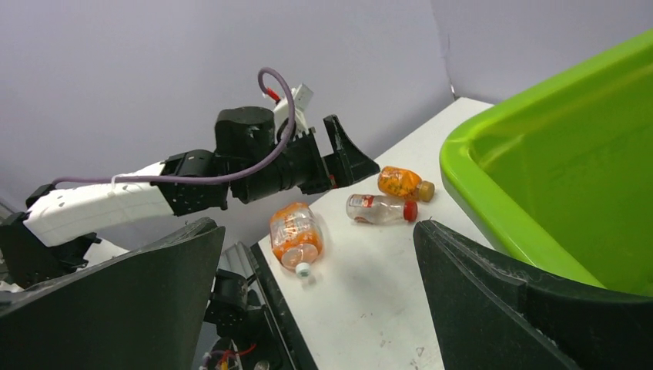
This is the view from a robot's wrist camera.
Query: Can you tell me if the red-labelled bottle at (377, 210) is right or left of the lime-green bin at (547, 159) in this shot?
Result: left
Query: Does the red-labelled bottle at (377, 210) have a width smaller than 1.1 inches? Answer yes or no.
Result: no
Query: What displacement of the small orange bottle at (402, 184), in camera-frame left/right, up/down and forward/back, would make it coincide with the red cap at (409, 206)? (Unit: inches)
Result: right: 0.1 inches, down: 1.7 inches and back: 1.7 inches
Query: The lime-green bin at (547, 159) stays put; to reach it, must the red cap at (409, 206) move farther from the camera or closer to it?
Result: closer
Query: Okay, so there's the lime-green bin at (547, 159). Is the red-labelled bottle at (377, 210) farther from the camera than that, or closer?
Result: farther
